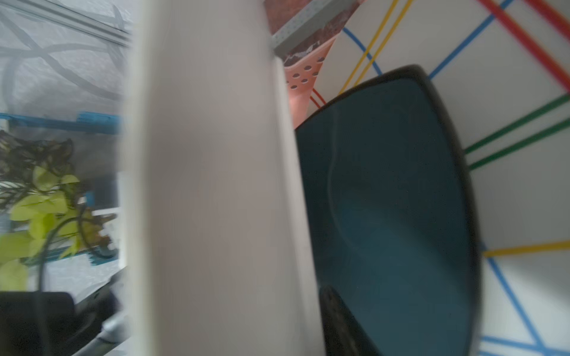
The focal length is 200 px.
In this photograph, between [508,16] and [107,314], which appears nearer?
[508,16]

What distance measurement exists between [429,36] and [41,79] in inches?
30.75

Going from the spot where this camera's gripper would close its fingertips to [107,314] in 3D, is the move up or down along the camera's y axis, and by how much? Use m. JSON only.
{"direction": "down", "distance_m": 0.061}

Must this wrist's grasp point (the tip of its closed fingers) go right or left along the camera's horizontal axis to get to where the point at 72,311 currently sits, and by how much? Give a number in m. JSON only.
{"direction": "left", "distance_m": 0.190}

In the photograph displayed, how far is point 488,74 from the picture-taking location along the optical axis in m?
0.076

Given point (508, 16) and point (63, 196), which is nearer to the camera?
point (508, 16)

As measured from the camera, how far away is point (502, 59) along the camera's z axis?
7.1 centimetres

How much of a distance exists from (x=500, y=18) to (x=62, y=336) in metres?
0.326

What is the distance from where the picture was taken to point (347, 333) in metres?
0.060

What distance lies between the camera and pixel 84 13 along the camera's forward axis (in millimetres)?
506

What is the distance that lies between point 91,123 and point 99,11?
10.97 inches

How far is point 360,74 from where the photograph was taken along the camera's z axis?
0.135 meters

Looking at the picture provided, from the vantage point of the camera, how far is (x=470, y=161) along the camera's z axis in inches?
3.13

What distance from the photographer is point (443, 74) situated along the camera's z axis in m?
0.088

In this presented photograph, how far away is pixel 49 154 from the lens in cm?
36.8

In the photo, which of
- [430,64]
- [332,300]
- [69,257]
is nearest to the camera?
[332,300]

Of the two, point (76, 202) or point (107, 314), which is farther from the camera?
point (76, 202)

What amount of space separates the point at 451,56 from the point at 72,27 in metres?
0.804

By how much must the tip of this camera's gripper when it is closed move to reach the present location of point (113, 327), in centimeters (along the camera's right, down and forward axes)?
(-15.0, 7.1, 8.1)

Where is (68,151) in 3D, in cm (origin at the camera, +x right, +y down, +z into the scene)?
(-42.3, -5.2, 40.2)

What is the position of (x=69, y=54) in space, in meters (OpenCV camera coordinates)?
(-0.546, -0.304, 0.521)

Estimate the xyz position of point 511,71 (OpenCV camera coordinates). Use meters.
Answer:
(0.081, -0.035, 0.070)

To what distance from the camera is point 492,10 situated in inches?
2.87

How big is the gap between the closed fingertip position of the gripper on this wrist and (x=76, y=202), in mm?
491

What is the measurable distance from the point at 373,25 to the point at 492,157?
3.62 inches

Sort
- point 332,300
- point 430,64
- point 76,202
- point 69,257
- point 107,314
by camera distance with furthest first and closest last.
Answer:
point 69,257
point 76,202
point 107,314
point 430,64
point 332,300

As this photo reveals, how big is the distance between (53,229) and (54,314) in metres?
0.315
